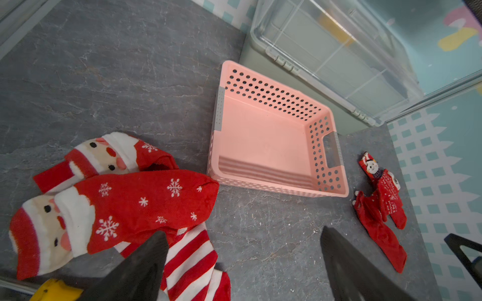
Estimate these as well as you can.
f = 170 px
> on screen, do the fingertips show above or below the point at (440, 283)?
Above
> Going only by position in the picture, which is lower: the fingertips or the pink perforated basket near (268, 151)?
The fingertips
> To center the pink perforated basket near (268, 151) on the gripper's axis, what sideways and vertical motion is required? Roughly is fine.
0.06 m right; 0.10 m down
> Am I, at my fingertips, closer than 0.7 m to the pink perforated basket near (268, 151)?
Yes
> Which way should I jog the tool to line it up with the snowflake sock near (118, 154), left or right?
Left
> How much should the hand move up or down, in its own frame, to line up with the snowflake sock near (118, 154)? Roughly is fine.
0.03 m down
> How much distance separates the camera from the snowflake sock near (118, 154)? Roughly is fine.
0.23 m
